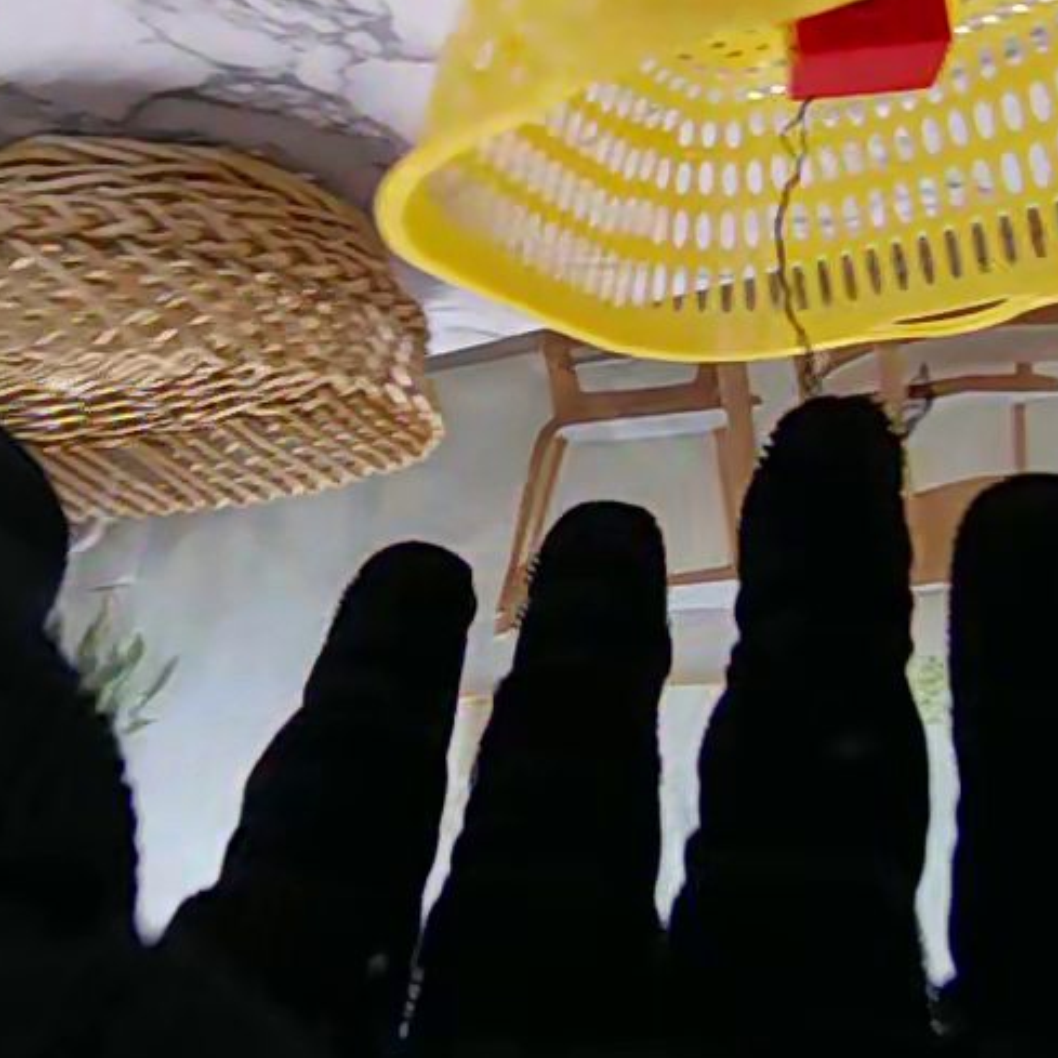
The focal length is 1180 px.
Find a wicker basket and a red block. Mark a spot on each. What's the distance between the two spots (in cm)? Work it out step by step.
Wicker basket: pixel (120, 288), depth: about 31.3 cm
Red block: pixel (868, 50), depth: about 24.5 cm
Difference across the image: about 18.2 cm
Depth difference = 31.3 - 24.5 = 6.8 cm
Distance = sqrt(difference across the image^2 + depth difference^2) = sqrt(18.2^2 + 6.8^2) = 19.4 cm
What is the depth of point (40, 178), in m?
0.325
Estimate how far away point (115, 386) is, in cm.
53.4
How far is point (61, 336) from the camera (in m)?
0.303
